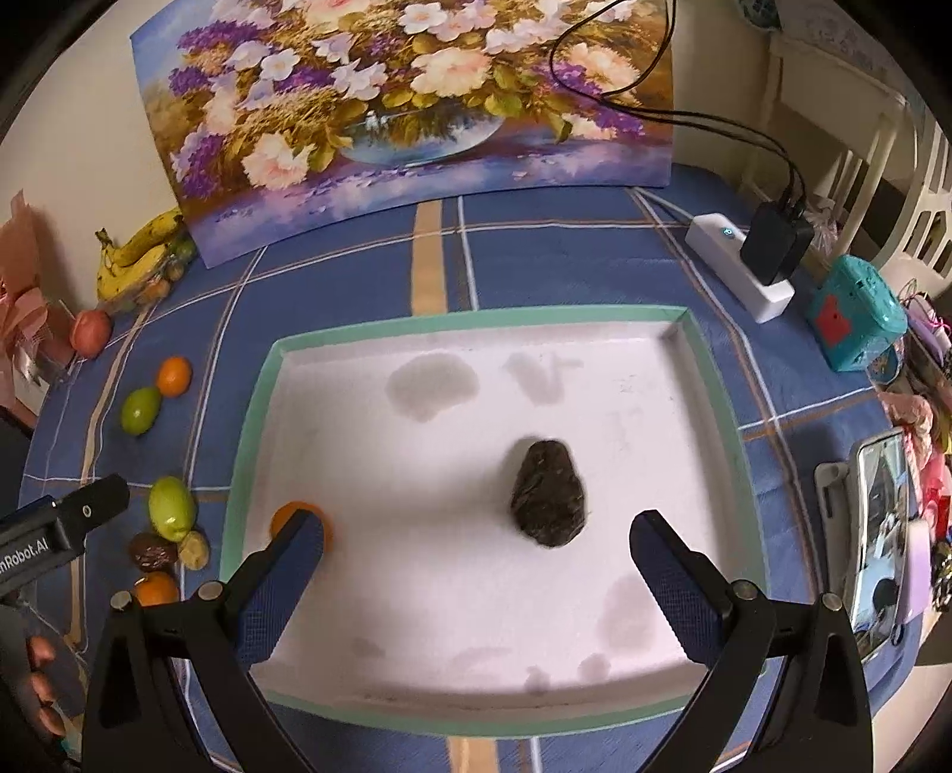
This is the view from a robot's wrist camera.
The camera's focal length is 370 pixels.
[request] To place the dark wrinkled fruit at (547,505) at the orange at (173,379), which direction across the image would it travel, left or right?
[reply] left
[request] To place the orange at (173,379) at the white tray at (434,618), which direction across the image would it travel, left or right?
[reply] right
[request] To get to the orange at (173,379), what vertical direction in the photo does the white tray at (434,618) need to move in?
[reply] up
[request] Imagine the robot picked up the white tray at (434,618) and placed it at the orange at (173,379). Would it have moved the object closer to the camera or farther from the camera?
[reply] farther
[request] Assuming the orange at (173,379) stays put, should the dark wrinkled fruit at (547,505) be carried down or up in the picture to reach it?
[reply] up
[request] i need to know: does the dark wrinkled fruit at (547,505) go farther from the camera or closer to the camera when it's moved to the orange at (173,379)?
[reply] farther
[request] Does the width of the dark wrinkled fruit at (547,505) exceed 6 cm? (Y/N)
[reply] N
